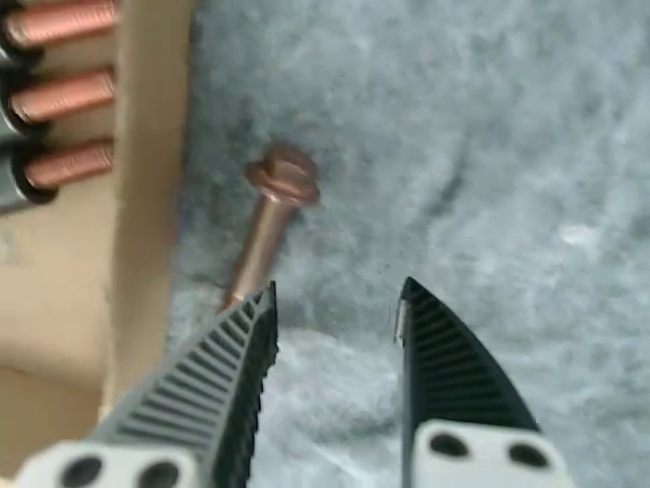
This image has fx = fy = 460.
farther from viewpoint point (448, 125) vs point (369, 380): Point (369, 380)
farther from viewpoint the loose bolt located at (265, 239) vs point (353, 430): Point (353, 430)
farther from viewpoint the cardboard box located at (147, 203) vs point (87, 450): The cardboard box located at (147, 203)
